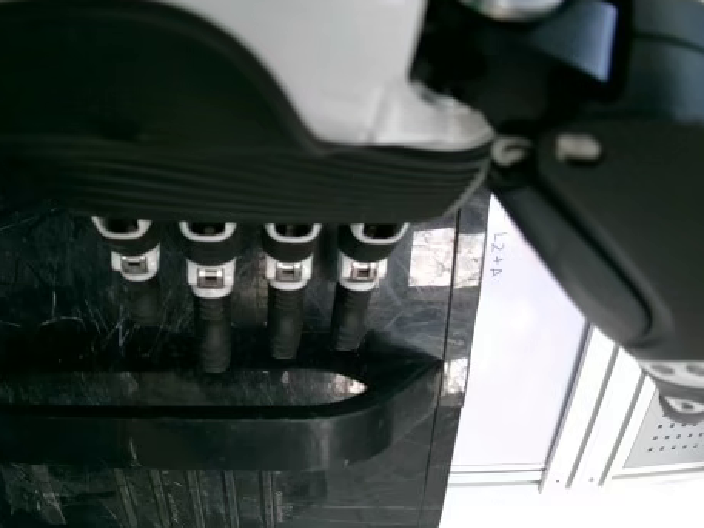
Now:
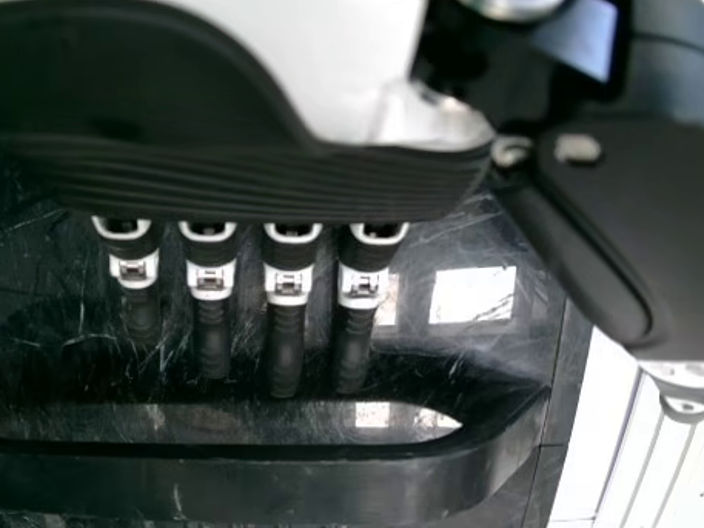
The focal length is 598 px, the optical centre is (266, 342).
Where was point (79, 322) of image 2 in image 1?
[52, 307]
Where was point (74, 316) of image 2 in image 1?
[48, 302]
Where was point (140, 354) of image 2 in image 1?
[103, 332]
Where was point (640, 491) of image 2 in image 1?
[586, 444]
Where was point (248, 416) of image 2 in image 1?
[192, 376]
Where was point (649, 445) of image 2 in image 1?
[593, 400]
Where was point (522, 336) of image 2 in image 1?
[415, 309]
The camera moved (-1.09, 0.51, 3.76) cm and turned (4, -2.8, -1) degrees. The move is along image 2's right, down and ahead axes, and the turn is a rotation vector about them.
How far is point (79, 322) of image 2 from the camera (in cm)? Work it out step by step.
In image 1: (52, 307)
Lens distortion: too large to triangulate
Depth ≈ 15.8 cm
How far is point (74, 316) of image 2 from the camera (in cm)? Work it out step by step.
In image 1: (48, 302)
Lens distortion: too large to triangulate
Depth ≈ 15.8 cm
